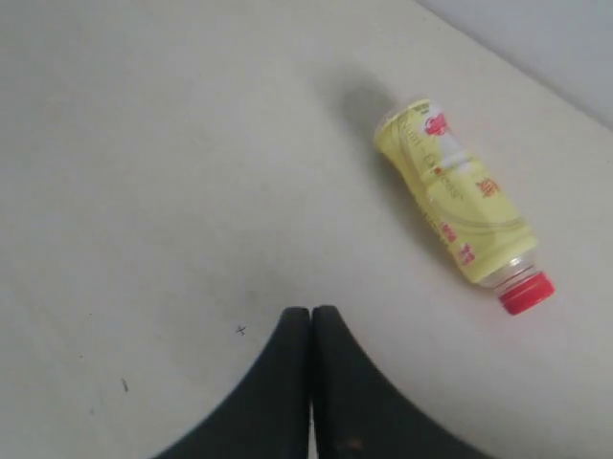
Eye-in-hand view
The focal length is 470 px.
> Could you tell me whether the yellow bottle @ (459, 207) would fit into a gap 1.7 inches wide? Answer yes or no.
no
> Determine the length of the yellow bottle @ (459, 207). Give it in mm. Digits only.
197
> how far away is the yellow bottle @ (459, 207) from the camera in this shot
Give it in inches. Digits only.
15.5
